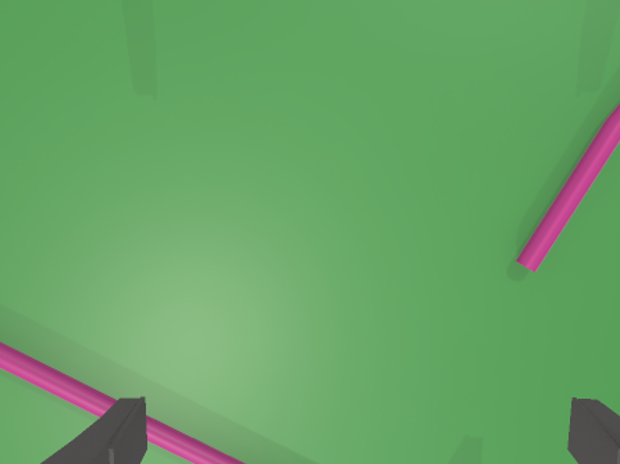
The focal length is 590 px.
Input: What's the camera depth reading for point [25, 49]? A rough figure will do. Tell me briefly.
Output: 149 millimeters from the camera.
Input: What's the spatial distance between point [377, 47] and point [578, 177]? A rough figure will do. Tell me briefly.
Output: Roughly 61 millimeters in a straight line.
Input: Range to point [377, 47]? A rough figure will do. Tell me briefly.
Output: Roughly 148 millimeters from the viewpoint.
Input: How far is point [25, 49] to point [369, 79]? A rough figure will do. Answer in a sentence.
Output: It comes to 86 millimeters.
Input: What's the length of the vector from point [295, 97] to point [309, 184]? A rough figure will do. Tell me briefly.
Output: ~22 millimeters
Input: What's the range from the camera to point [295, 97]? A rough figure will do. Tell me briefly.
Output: Estimated at 151 millimeters.
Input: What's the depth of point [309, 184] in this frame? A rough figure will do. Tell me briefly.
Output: Roughly 155 millimeters.
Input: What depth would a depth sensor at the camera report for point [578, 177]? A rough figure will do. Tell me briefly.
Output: Estimated at 149 millimeters.
